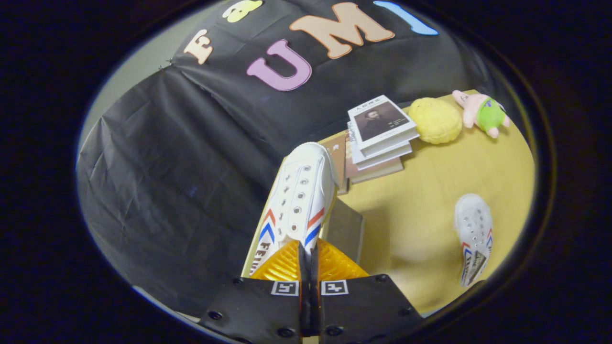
> Are the camera and the spot at pixel (221, 269) separated by more than 40 inches?
(A) Yes (B) No
B
> What distance separates the yellow round plush at (435, 120) from the camera?
(A) 19.2 inches (B) 10.8 inches
B
> Is the grey flat panel at (345, 229) nearer to the camera than the spot at pixel (348, 73), or the other way round?
(A) the grey flat panel at (345, 229) (B) the spot at pixel (348, 73)
A
> Guess how far the white canvas shoe at (299, 200) is from the lens.
(A) 18.5 inches (B) 5.7 inches (C) 8.5 inches (D) 12.5 inches
B
> Along the viewing direction, how far away is the yellow-tan table at (420, 191)?
(A) 18.5 inches (B) 12.2 inches
B
> Compute the depth of the spot at pixel (238, 258) in camera coordinates.
(A) 26.5 inches (B) 17.2 inches (C) 40.8 inches (D) 62.8 inches
A
> Let me check the distance from the yellow round plush at (435, 120) to the spot at pixel (348, 73).
(A) 33.6 inches (B) 18.6 inches
B
